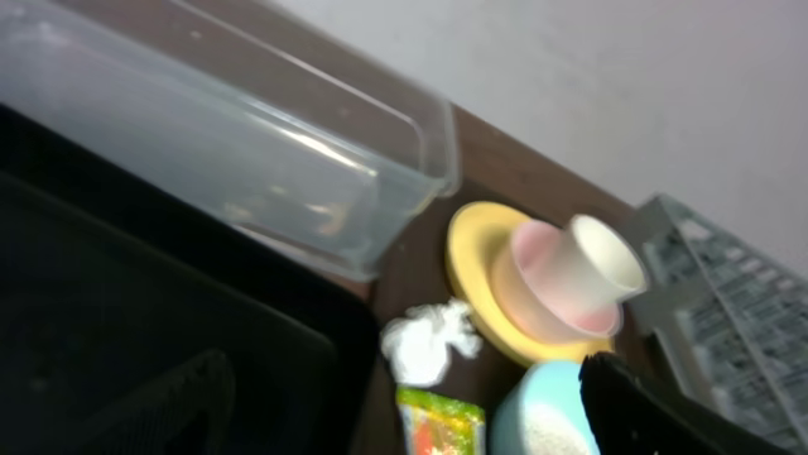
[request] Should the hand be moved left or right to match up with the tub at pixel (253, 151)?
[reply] Left.
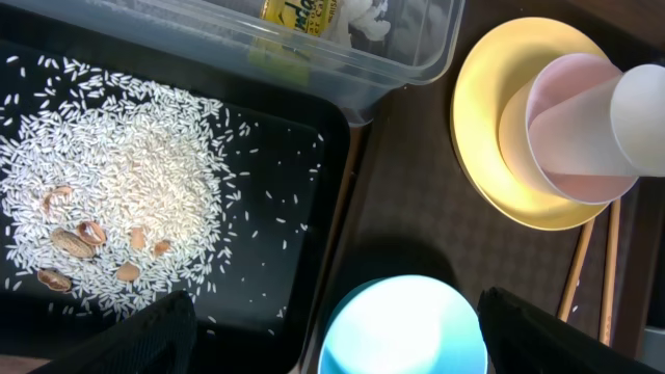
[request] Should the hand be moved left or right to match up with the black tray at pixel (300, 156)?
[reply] Left.
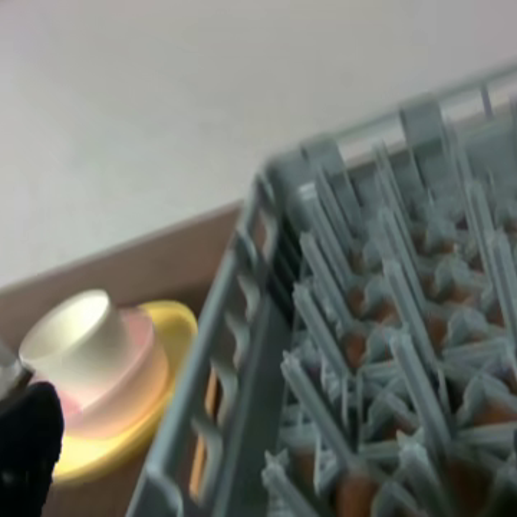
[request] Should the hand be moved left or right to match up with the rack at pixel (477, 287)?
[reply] Right.
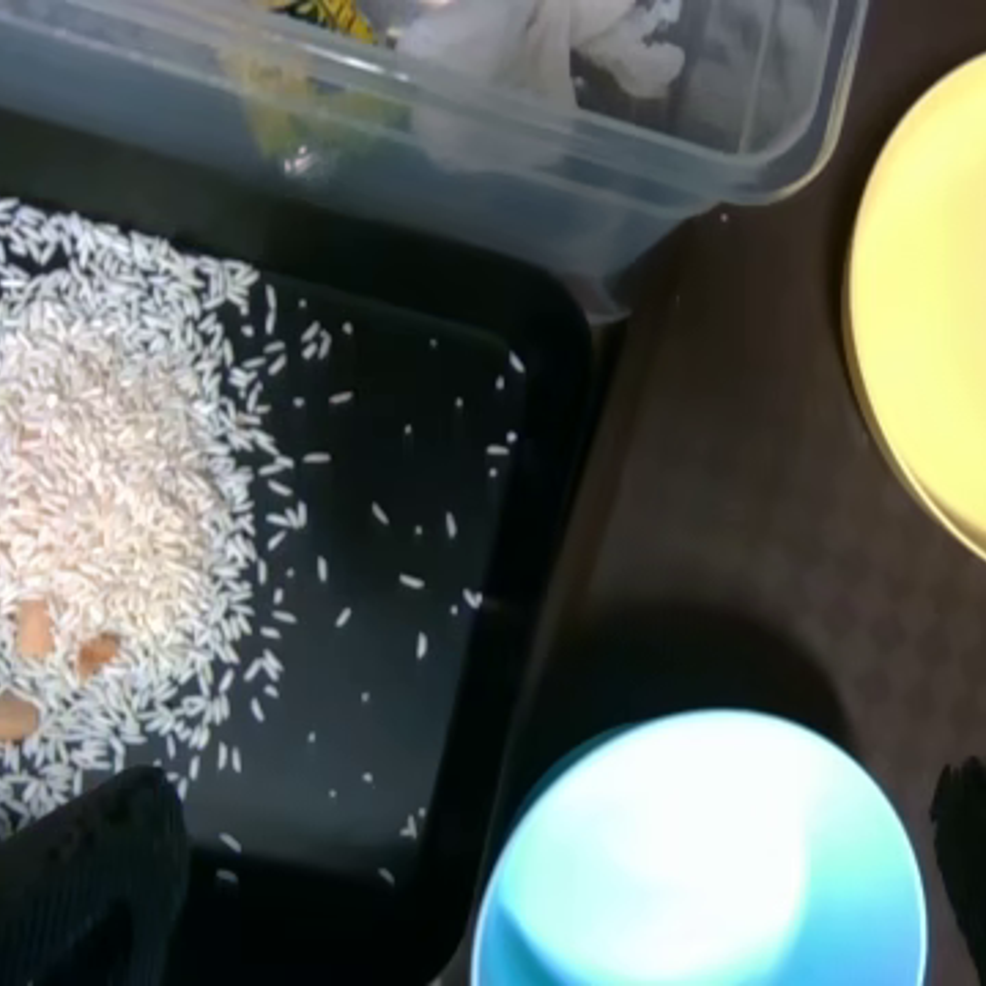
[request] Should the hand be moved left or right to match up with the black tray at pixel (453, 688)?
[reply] Left.
